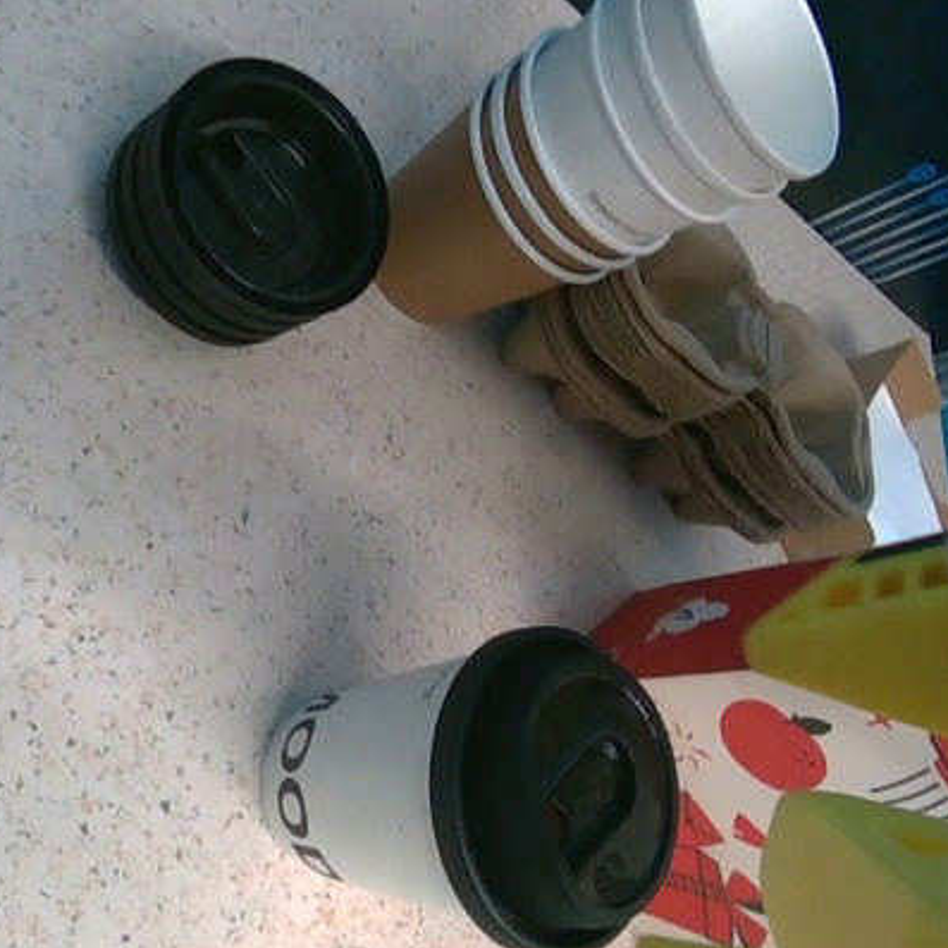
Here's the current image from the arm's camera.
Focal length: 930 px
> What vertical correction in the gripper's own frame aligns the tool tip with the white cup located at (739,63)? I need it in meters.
0.062 m up
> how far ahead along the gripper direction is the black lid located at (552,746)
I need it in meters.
0.121 m
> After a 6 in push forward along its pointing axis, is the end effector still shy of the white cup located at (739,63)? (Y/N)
Y
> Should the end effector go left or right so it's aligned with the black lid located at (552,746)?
right
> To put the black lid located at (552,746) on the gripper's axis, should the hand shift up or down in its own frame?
down
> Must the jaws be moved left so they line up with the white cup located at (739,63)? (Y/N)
N
